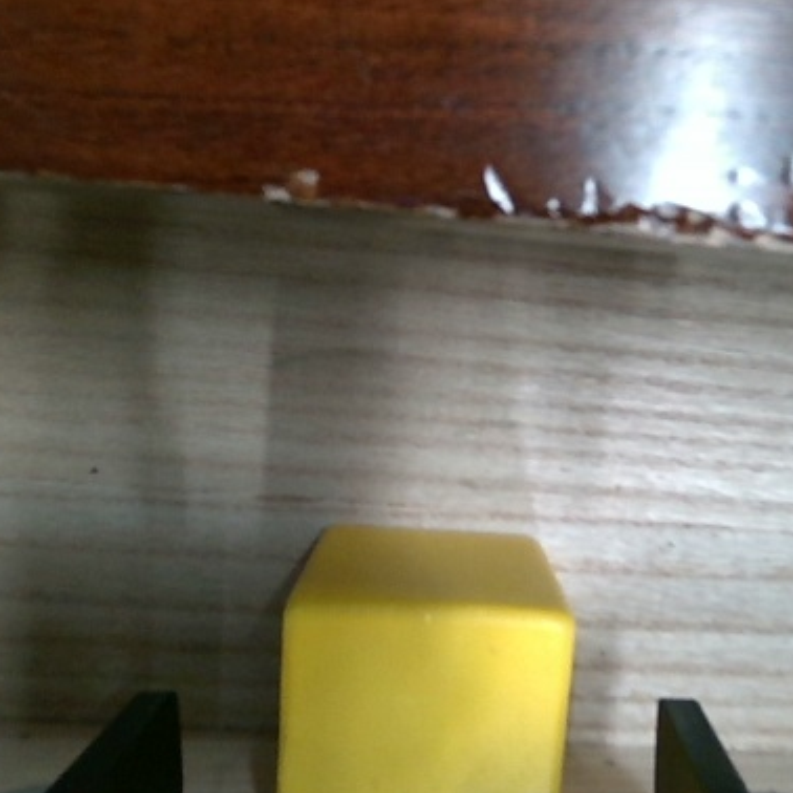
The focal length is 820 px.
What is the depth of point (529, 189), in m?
0.09
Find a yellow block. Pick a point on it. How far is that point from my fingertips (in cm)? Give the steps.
Where the fingertips would meet: at (426, 718), depth ≈ 16.4 cm
Yellow block: at (424, 638), depth ≈ 13.6 cm
Ahead = object depth - fingertip depth = 13.6 - 16.4 = -2.8 cm
Right of the fingertips ≈ 0.2 cm
Down from the fingertips ≈ -2.4 cm
Distance = sqrt(ahead^2 + right^2 + down^2) = sqrt((-2.8)^2 + 0.2^2 + (-2.4)^2) = 3.7 cm
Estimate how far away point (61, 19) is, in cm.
8.6
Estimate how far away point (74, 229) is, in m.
0.17
